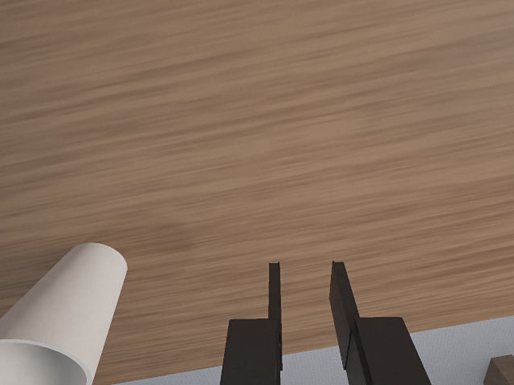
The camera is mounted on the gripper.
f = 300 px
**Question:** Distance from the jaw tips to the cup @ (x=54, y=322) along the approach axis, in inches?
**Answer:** 1.1in

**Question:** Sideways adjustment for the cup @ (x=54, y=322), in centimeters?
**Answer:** 13.6cm left

